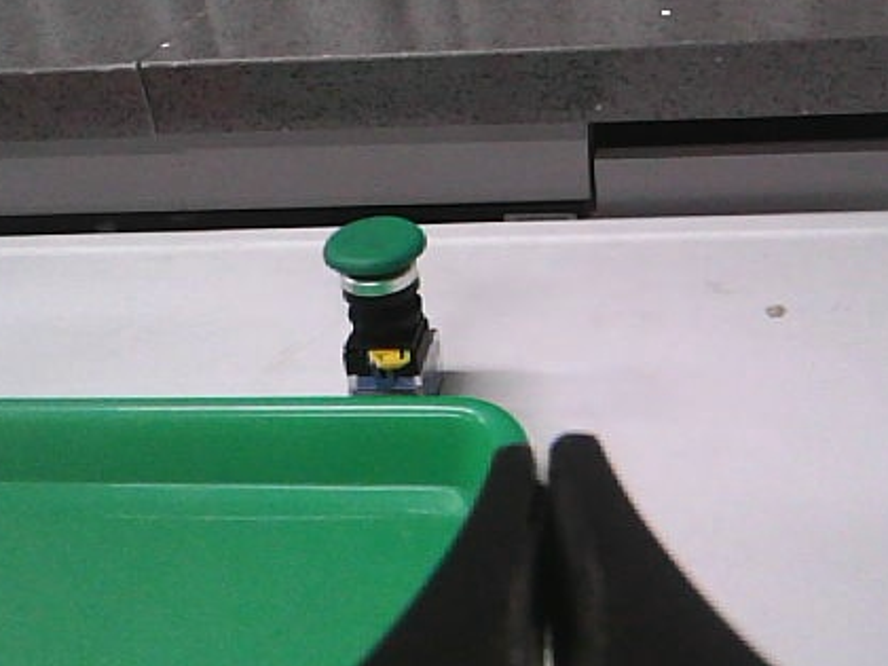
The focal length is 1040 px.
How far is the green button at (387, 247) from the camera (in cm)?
38.9
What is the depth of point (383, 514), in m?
0.369
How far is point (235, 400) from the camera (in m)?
0.388
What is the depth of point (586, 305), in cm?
48.2
